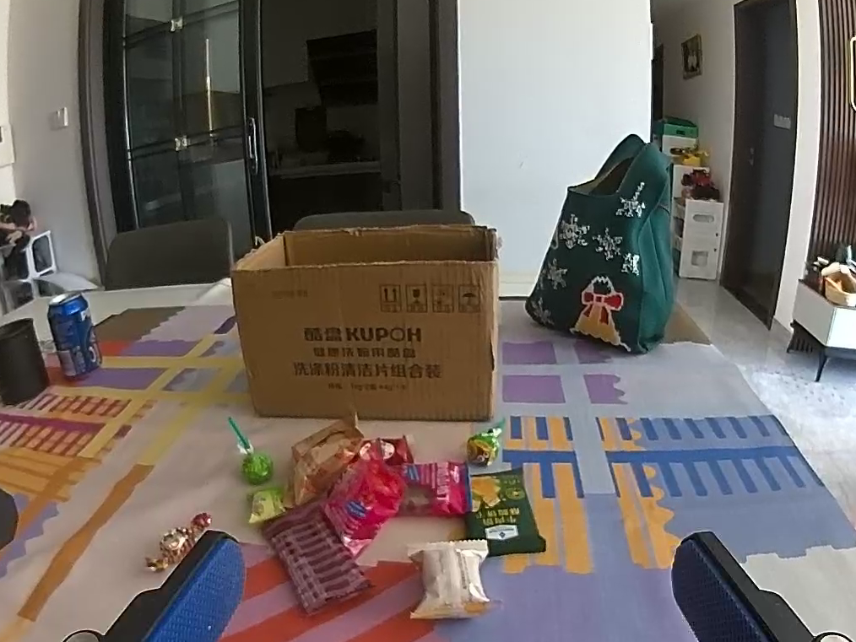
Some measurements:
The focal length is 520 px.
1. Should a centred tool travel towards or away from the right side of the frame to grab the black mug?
Away from.
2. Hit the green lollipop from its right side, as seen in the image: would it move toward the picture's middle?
No.
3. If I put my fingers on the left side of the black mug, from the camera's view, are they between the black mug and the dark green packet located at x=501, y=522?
No.
